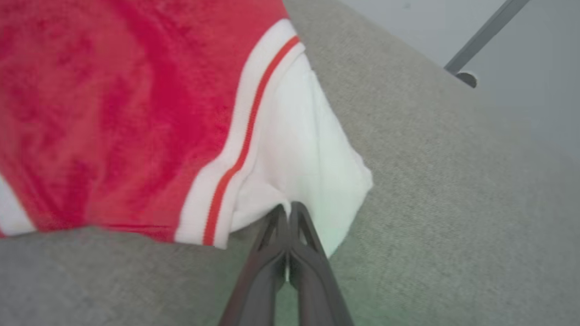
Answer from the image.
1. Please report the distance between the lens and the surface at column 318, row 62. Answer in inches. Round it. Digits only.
8
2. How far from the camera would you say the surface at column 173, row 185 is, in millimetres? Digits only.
115
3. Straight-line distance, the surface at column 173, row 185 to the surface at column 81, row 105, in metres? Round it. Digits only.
0.06
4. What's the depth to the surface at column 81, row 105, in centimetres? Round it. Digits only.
12
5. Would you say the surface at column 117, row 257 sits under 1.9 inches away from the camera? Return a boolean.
false
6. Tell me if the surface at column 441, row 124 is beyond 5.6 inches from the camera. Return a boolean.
true
